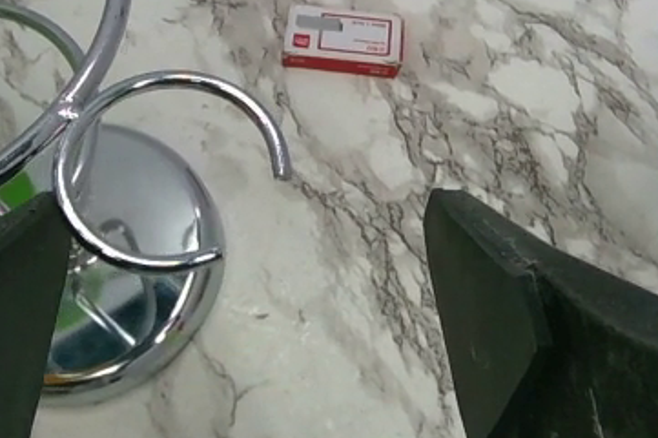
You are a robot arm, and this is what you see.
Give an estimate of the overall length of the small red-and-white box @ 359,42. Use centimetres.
I'd guess 7.0 cm.
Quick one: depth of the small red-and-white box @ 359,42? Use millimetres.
It's 427 mm away.
